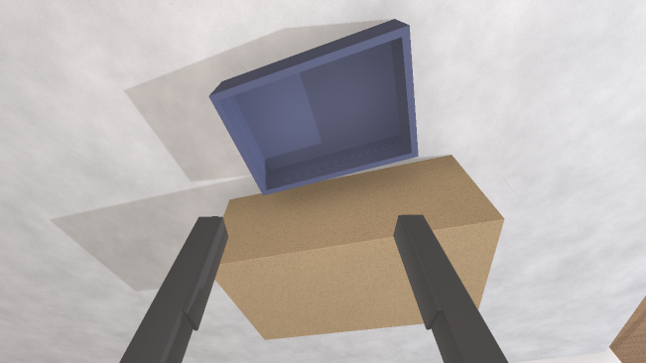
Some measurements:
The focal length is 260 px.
**Question:** Must the end effector translate rightward to align with the box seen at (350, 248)? (Y/N)
**Answer:** Y

**Question:** Relative to the gripper, how far over to the left or right is the tray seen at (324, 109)?
**Answer:** right 14mm

**Question:** Report the distance point (80, 137) lies ahead of the fingertips along the gripper's heading.
**Answer:** 163mm

**Question:** Estimate the distance from the camera to the tray.
**Answer:** 229mm

**Question:** From this vantage point, how far off is the box?
**Answer:** 209mm

